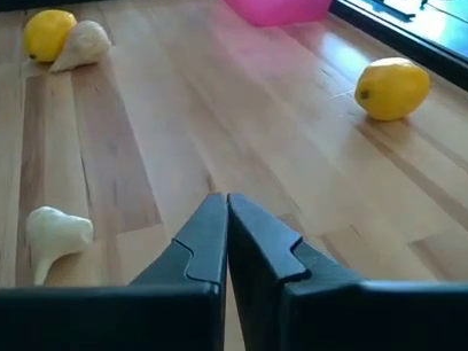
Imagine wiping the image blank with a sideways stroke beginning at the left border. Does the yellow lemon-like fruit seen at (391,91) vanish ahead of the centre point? no
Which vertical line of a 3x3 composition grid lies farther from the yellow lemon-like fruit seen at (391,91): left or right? left
